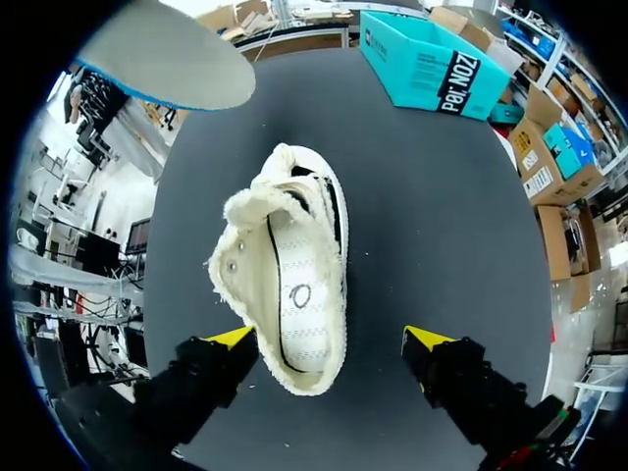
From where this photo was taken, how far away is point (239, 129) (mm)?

301 millimeters

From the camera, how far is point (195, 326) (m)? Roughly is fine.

0.22 meters

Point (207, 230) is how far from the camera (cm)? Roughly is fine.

25 centimeters

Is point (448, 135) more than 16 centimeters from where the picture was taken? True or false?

true

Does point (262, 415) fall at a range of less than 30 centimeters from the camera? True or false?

true

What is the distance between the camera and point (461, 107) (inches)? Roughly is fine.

10 inches

